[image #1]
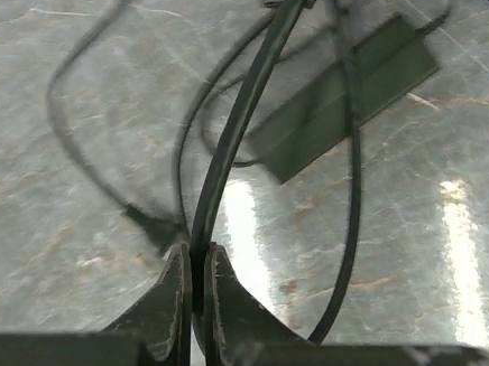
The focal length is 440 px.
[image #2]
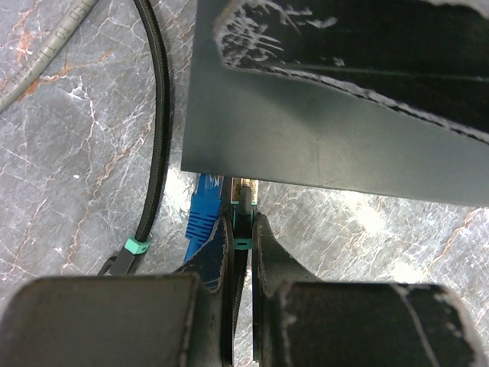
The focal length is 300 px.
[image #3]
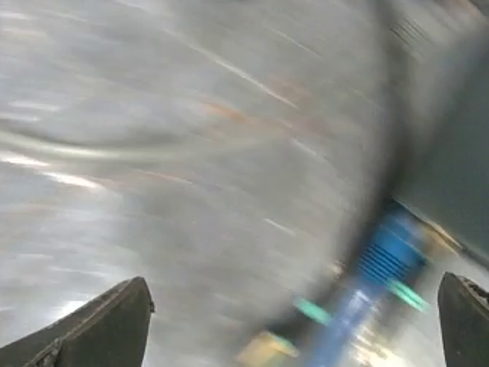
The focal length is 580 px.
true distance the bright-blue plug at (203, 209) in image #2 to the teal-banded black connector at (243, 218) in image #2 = 0.022 m
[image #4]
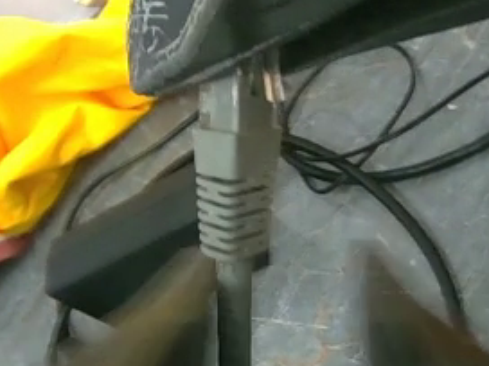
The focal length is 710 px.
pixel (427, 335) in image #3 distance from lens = 0.260 m
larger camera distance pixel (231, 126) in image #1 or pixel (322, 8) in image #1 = Pixel (322, 8) in image #1
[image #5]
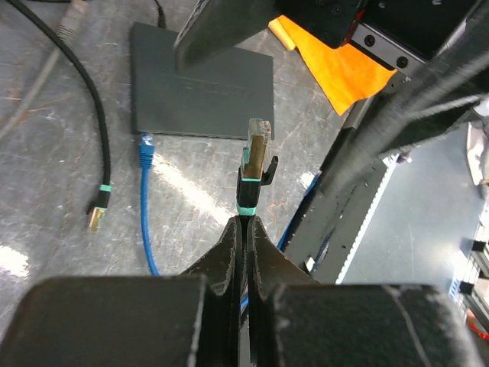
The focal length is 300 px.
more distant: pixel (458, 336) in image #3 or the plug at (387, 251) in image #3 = The plug at (387, 251) in image #3
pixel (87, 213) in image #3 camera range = 0.254 m
